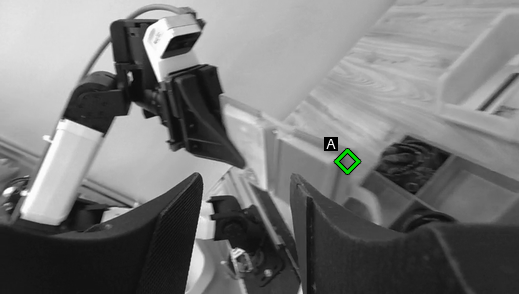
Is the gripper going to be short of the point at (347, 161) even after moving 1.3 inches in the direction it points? Yes.
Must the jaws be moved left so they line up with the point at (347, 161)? No.
